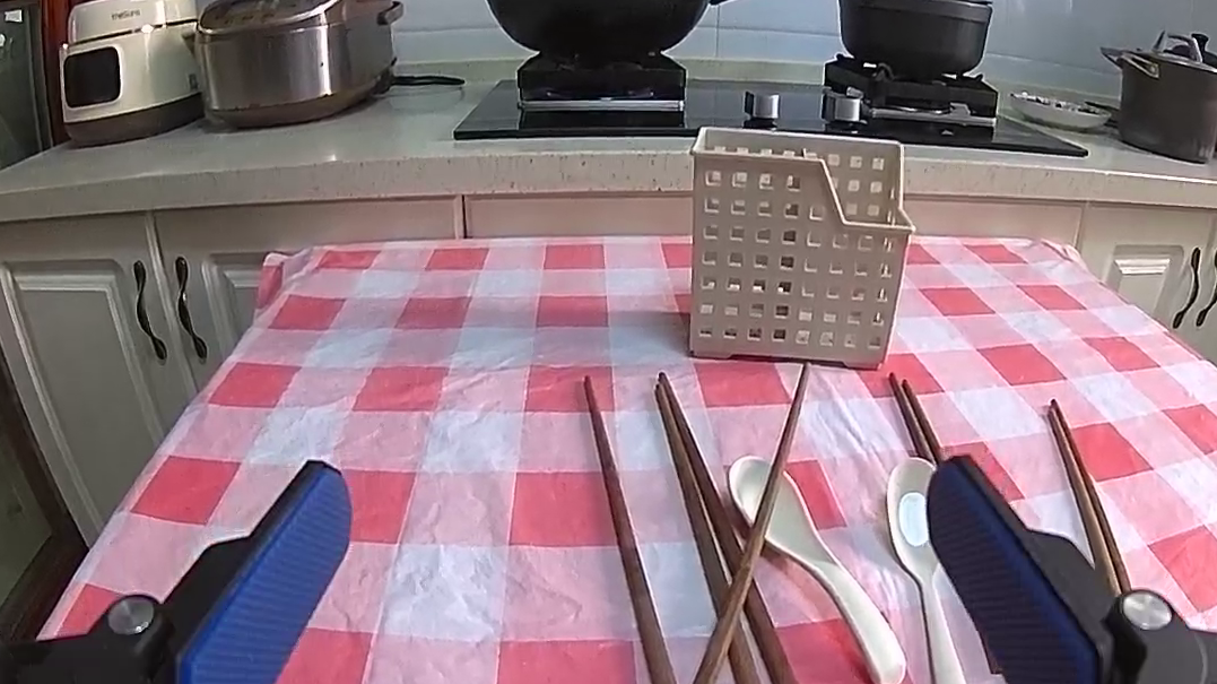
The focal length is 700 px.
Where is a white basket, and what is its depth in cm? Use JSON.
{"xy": [802, 228], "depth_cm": 43.9}
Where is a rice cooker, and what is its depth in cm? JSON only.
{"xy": [124, 60], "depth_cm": 76.6}
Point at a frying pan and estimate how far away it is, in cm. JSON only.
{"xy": [583, 25], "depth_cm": 82.5}
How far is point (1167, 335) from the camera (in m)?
0.514
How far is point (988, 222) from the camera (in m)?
0.734
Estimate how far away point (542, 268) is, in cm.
63.8
